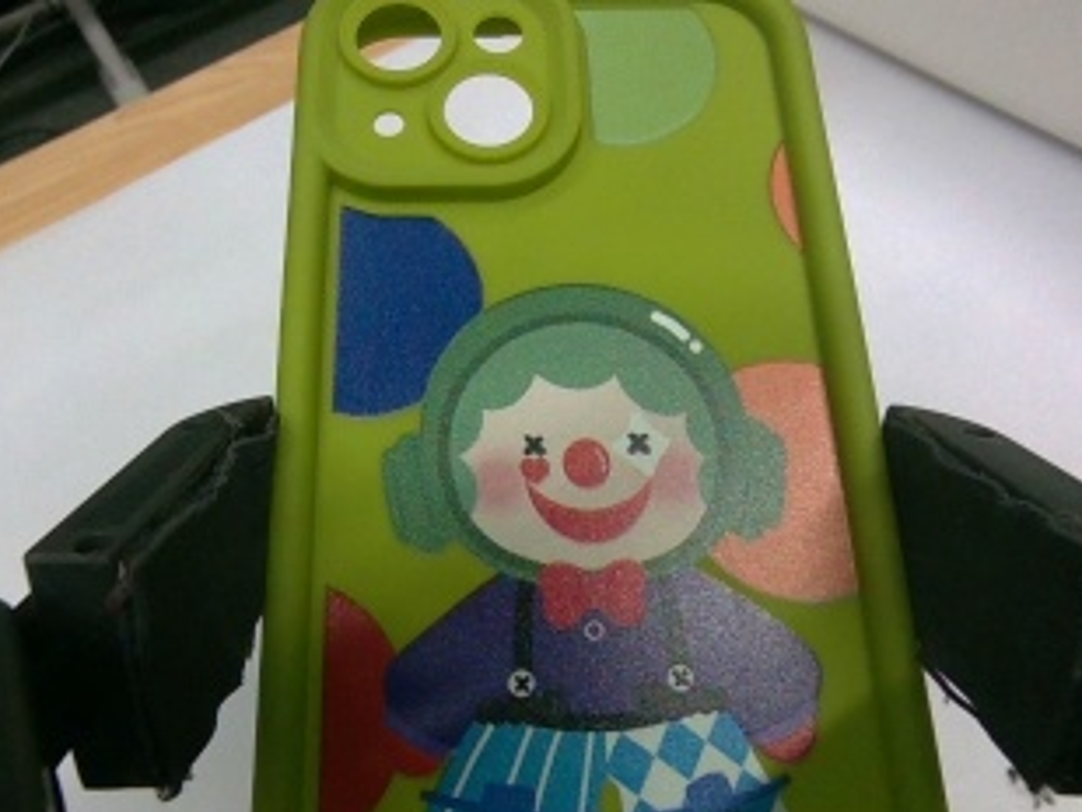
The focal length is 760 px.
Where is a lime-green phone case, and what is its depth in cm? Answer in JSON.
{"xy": [590, 652], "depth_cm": 7.9}
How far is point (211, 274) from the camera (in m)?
0.281
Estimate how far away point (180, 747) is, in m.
0.068
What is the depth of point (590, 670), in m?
0.078
